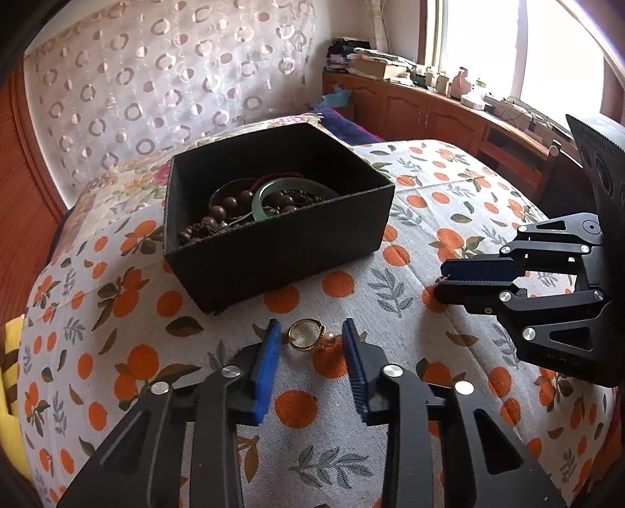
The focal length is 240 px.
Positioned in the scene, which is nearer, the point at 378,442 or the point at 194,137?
the point at 378,442

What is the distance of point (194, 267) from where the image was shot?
4.18 inches

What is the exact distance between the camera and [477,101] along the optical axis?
85.6 cm

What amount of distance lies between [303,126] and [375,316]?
172 millimetres

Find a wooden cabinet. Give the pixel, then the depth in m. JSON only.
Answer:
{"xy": [430, 113], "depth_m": 1.062}

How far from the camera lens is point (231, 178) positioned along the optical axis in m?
0.20

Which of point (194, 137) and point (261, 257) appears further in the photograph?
point (194, 137)

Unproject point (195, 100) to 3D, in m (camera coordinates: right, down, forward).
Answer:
(-0.886, -1.264, 1.353)

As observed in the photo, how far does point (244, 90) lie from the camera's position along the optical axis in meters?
1.48

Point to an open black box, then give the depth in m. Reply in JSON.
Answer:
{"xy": [281, 250], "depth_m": 0.125}

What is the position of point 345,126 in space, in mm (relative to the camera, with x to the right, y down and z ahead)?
(167, -693, 1048)

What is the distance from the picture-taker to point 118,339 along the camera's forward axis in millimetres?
122

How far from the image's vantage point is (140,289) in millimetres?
149

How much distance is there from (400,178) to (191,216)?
211mm

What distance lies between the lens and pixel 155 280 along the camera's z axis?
0.15m

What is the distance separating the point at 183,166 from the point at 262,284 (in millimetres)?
129

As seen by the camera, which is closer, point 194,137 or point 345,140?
point 345,140

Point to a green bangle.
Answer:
[256, 199]

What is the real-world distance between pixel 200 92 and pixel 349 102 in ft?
3.79

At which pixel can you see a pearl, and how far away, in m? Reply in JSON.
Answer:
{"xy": [307, 338], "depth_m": 0.129}

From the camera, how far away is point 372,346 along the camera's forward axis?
0.10 metres
